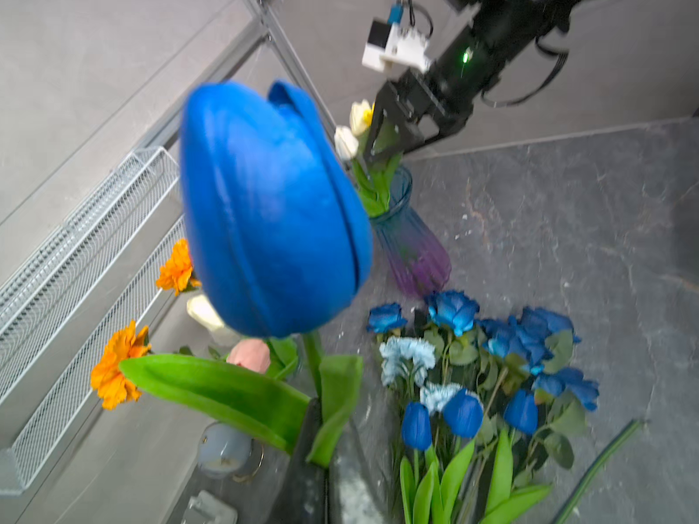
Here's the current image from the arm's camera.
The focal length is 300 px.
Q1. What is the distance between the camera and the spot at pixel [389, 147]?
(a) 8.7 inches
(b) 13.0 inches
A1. (b) 13.0 inches

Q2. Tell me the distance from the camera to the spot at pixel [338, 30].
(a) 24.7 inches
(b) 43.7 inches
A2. (a) 24.7 inches

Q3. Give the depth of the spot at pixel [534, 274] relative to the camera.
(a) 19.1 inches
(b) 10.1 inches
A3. (a) 19.1 inches

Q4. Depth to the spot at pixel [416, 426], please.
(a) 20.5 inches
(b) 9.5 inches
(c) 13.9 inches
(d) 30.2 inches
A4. (c) 13.9 inches

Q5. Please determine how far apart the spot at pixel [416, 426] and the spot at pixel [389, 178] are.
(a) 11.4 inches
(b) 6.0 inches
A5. (a) 11.4 inches

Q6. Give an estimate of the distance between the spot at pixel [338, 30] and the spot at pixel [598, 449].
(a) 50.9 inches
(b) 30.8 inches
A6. (b) 30.8 inches

